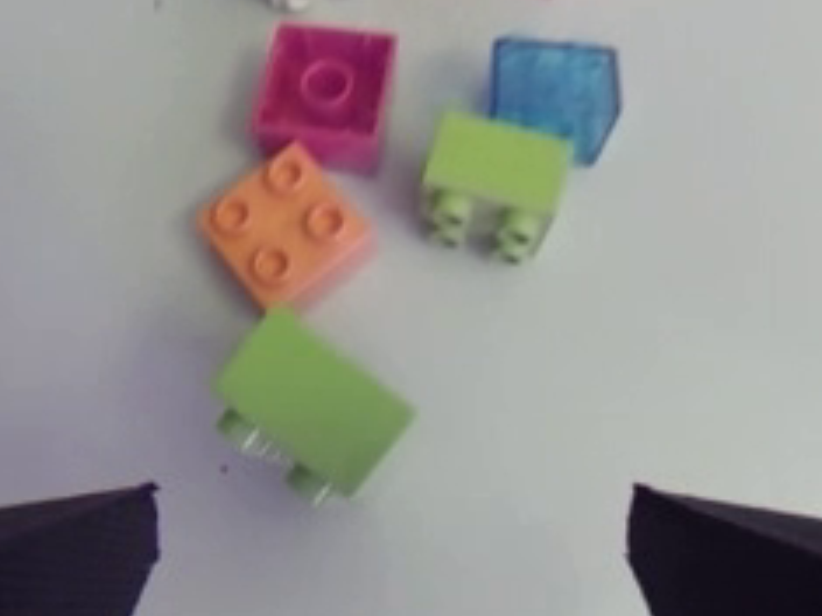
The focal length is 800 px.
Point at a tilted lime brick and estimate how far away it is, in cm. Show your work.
Pixel: (313, 400)
Edge pixels: (235, 354), (377, 467)
Span in the image = √((377 − 235)² + (467 − 354)²) = 181 px
Physical span ≈ 3.1 cm
Distance from the camera = focal length × physical span / span in the image = 800 × 3.1 / 181 = 13.7 cm
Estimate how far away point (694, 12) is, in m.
0.224
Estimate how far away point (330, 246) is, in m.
0.185
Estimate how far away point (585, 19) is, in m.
0.222
